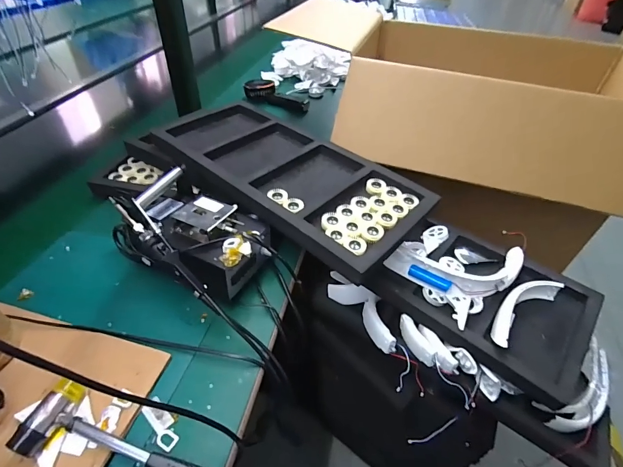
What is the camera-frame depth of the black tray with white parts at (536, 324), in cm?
57.2
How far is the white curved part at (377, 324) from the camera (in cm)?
56.2
